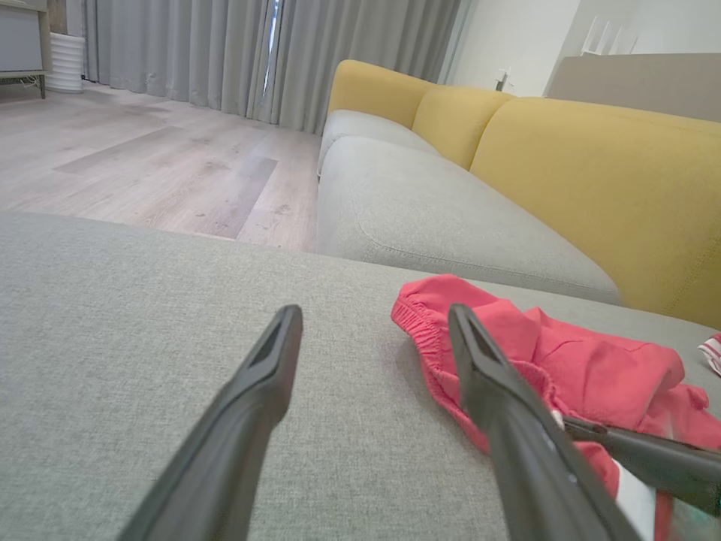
(1) Distance of the surface at (441, 237) relative to the surface at (164, 213)? In m, please.
Solution: 1.00 metres.
(2) How far away from the viewer does the yellow-backed sofa @ (642, 172) sit? In m, please.
Solution: 0.75 metres.
